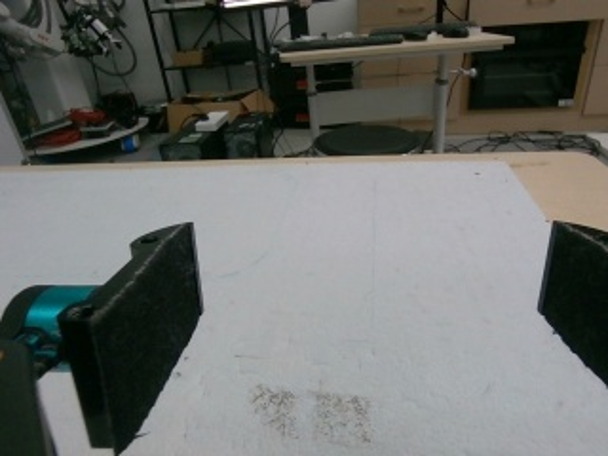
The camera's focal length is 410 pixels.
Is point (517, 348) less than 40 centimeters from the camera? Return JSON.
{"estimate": true}
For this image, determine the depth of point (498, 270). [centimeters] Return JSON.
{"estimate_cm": 25}
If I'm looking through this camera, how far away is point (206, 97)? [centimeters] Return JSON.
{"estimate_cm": 278}
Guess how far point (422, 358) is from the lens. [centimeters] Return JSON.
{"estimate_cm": 19}
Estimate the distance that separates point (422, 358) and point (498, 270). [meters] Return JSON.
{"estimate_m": 0.09}
